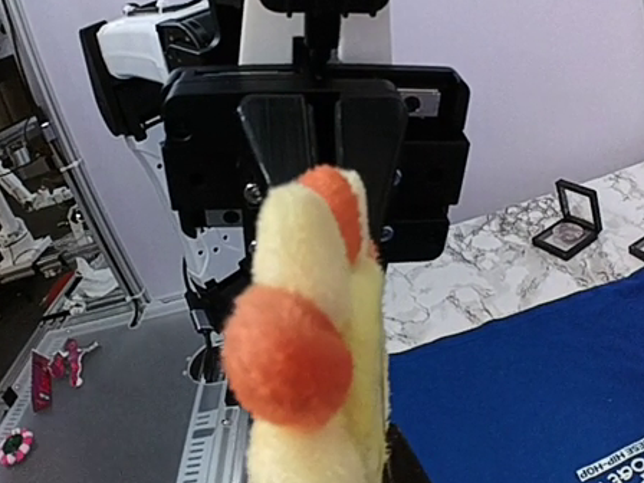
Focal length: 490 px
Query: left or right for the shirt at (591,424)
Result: My answer: right.
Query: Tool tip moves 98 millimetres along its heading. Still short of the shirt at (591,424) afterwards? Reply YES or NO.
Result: YES
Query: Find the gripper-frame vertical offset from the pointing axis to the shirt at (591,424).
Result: The gripper should go 258 millimetres down.
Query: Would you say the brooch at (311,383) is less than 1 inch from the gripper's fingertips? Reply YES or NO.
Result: NO
